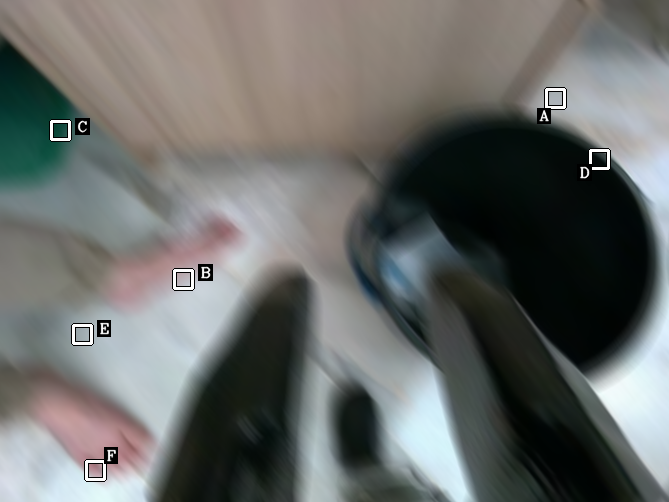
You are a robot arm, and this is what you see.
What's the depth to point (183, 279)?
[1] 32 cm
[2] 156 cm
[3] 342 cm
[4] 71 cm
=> 4
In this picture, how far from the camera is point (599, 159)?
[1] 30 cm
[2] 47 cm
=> 2
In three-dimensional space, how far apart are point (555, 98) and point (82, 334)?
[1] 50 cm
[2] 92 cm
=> 2
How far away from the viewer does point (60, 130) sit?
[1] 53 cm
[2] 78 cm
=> 2
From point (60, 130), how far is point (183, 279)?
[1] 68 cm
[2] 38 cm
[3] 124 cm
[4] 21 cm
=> 2
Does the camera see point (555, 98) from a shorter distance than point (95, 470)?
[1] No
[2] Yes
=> 1
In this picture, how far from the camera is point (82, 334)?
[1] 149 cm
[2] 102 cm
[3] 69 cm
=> 3
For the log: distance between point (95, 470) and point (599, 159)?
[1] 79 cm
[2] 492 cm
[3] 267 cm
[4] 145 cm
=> 1
